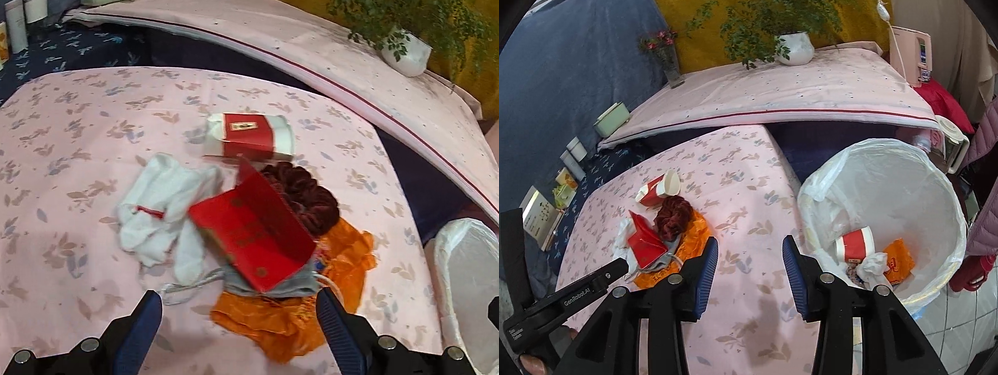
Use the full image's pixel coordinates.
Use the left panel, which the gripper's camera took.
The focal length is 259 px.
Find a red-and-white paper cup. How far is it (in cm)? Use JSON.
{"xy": [253, 140], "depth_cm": 23.6}
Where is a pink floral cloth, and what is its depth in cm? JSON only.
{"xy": [26, 243], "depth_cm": 17.9}
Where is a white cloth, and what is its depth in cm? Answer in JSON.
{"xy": [165, 209], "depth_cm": 19.9}
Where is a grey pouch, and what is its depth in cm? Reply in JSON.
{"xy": [291, 287], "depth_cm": 17.7}
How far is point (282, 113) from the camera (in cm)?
33.8
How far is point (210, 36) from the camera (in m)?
0.418
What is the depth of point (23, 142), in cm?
24.2
